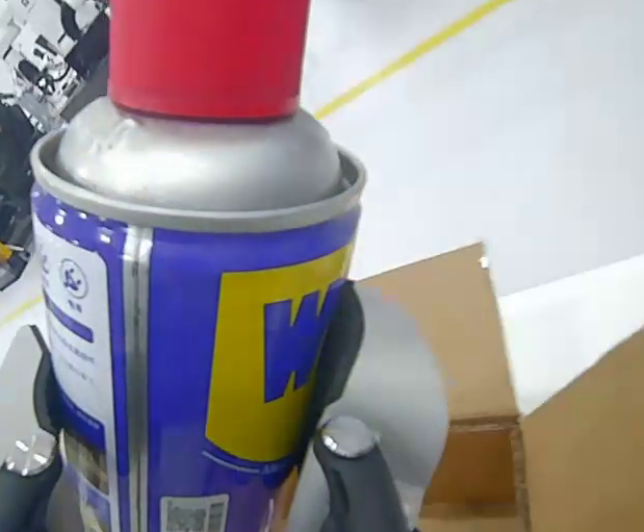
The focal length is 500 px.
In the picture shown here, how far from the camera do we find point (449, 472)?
1.359 feet

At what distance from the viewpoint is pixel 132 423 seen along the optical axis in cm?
8.3

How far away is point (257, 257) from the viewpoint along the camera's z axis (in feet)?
0.249

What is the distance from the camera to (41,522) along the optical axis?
0.067 meters

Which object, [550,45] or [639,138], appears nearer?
[639,138]

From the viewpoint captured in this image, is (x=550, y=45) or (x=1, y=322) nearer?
(x=550, y=45)

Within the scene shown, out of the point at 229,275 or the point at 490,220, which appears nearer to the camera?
the point at 229,275

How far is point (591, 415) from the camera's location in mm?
262

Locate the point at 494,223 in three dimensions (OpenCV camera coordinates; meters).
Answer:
(0.487, -0.118, 1.614)

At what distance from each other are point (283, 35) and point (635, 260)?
53.4 cm

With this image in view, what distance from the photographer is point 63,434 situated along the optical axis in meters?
0.093

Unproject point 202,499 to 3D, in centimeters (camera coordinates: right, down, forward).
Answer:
(-2.3, 4.6, 9.2)

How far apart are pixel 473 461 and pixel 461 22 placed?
2382 millimetres

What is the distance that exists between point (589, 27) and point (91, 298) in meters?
2.151

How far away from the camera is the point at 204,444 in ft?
0.284

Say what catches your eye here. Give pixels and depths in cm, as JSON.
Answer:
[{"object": "spray can", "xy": [196, 306], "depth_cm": 7.5}]

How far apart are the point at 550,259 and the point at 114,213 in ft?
4.863

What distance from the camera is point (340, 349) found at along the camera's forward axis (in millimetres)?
99
